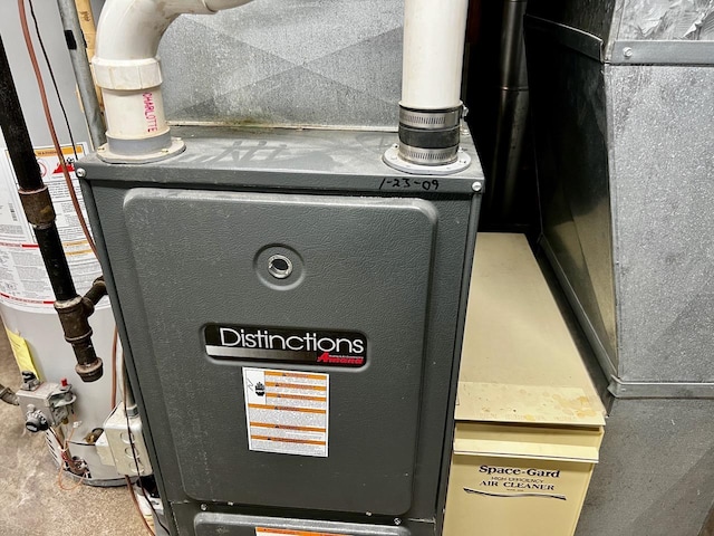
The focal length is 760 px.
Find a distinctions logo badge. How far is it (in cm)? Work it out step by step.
Location: (286, 345)
Endpoints: (204, 340), (366, 351)
Size in the image = sqrt((366 - 204)^2 + (351 - 340)^2) = 162 px
Actual size: about 18.5 cm
Depth = focal length * actual size / size in the image = 760 * 18.5 / 162 = 86.8 cm
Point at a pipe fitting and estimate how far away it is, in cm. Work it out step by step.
Location: (79, 337)
Endpoints: (68, 299), (93, 381)
Size in the image = sqrt((93 - 68)^2 + (381 - 299)^2) = 86 px
Actual size: about 11.0 cm
Depth = focal length * actual size / size in the image = 760 * 11.0 / 86 = 97.2 cm
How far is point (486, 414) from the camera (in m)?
0.980
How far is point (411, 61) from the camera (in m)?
0.757
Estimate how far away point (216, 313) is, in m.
0.847
